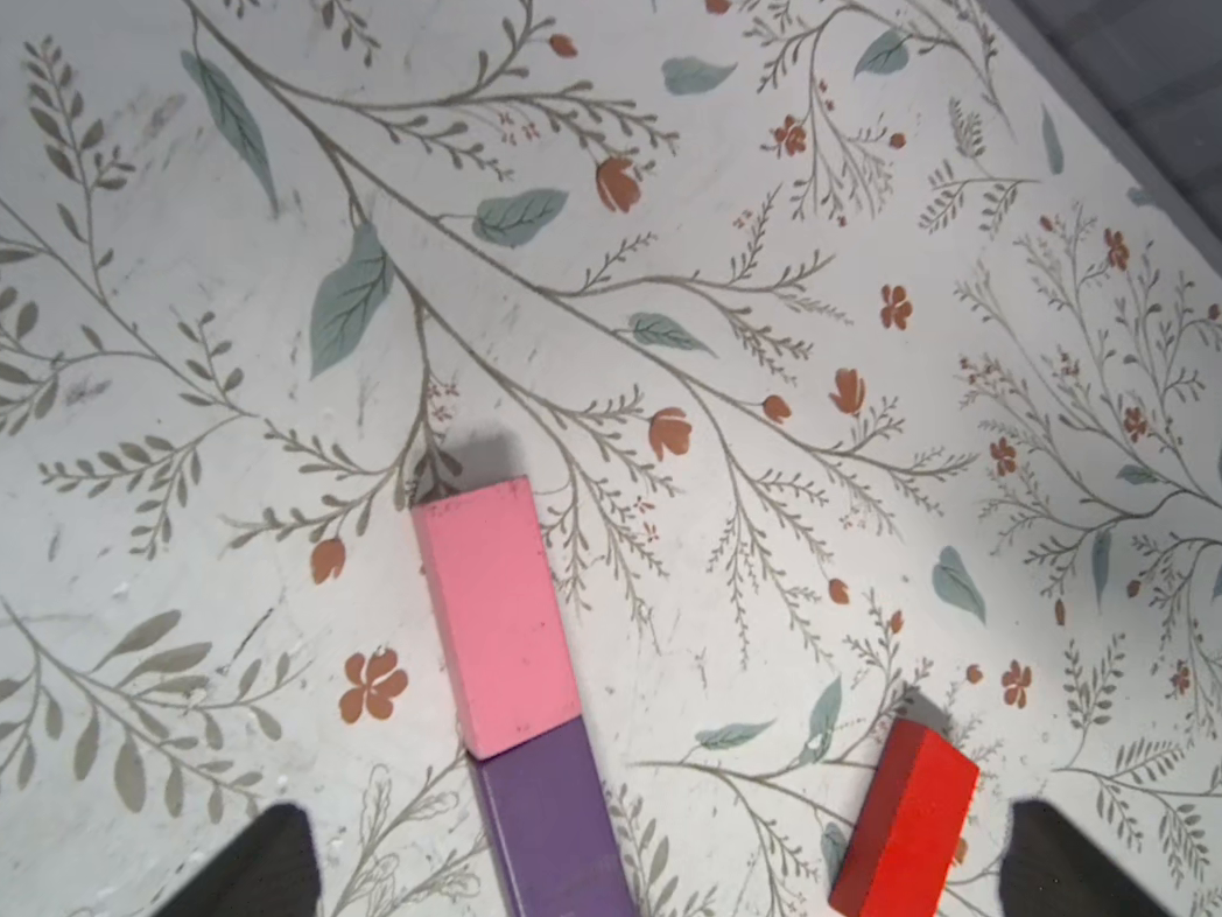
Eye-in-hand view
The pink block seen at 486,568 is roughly 3.0cm across.
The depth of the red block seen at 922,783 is 25.1cm.
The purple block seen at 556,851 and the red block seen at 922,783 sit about 12.4cm from each other.
